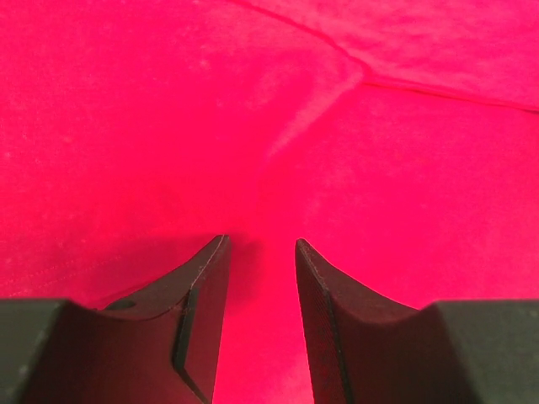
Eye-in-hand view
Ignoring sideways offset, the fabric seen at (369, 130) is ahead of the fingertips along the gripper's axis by 7.5 cm.
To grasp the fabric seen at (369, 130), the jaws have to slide right.
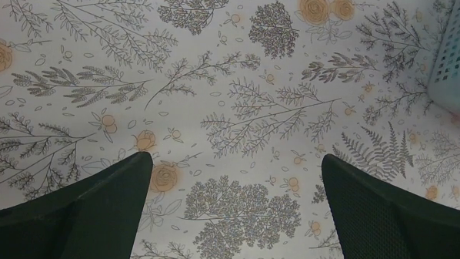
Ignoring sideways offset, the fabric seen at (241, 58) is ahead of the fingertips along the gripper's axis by 17.4 cm.
